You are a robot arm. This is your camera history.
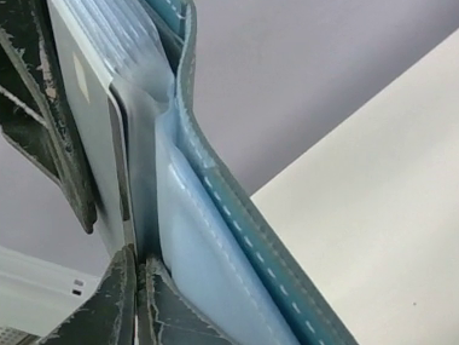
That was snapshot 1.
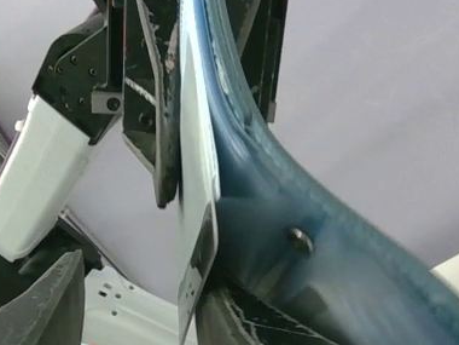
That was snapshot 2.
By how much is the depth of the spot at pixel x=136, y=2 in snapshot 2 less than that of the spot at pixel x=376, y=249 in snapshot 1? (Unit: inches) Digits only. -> 14.6
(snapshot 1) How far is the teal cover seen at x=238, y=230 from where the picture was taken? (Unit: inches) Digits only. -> 4.2
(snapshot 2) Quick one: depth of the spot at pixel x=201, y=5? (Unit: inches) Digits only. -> 4.5
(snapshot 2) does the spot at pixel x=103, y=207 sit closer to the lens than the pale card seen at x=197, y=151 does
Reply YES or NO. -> NO
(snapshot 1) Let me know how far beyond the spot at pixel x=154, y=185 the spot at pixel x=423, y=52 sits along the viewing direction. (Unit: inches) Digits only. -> 24.9
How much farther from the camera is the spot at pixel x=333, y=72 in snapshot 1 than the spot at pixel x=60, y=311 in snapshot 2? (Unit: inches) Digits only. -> 25.5
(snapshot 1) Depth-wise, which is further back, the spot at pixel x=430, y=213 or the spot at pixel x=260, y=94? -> spot at pixel x=260, y=94
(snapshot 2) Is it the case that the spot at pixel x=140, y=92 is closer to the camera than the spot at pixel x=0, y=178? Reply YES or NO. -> YES
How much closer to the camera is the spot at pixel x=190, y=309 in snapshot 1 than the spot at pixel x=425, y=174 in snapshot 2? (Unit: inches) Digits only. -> 23.9
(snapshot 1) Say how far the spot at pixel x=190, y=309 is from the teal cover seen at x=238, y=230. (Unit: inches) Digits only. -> 0.8
